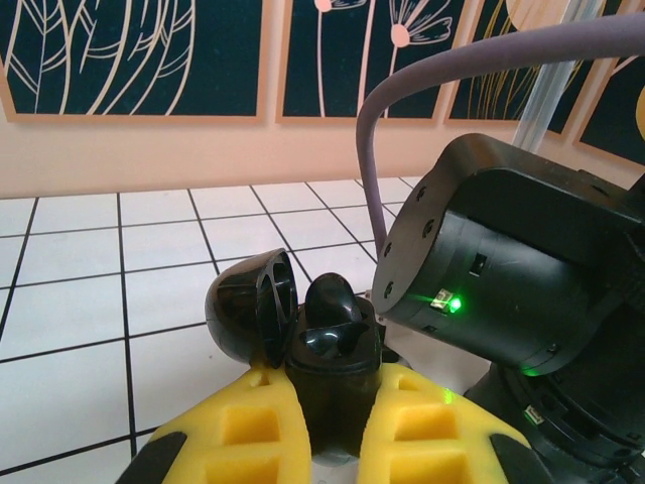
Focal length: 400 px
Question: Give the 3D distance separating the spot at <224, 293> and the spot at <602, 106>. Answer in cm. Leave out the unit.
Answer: 92

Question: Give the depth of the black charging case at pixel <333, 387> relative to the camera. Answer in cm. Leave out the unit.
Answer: 8

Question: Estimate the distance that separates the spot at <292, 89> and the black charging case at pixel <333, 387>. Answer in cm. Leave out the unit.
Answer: 61

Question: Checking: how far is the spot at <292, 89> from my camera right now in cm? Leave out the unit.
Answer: 62

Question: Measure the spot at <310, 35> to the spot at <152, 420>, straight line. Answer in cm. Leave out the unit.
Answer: 54

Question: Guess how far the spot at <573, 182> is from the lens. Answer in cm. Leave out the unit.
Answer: 12

